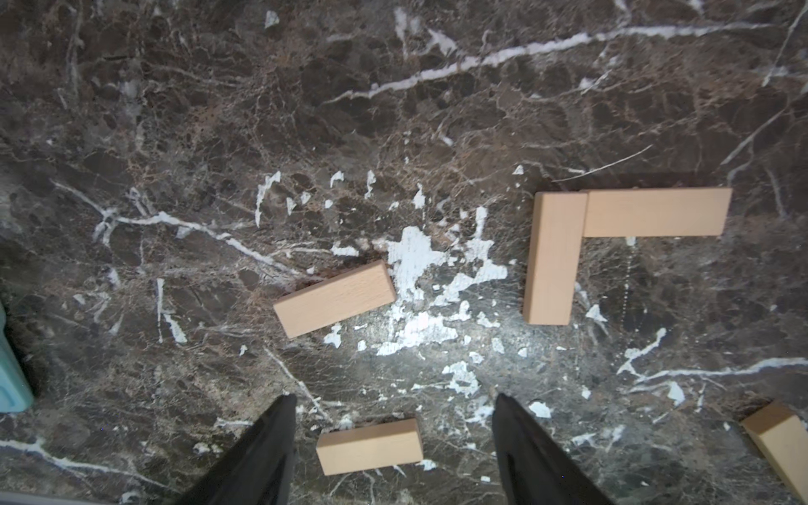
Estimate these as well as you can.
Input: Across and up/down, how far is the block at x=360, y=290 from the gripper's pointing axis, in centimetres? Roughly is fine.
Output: The alignment correction needed for the block at x=360, y=290 in the end effector's frame is 3 cm left and 3 cm down.
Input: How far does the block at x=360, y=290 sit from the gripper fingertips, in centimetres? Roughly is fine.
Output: Right now, the block at x=360, y=290 is 12 cm from the gripper tips.
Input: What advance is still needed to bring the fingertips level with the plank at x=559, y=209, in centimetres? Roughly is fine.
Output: For the fingertips to be even with the plank at x=559, y=209, the arm must advance 12 cm.
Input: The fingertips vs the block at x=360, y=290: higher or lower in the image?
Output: In the image, the fingertips appear lower than the block at x=360, y=290.
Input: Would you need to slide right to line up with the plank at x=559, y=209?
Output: Yes.
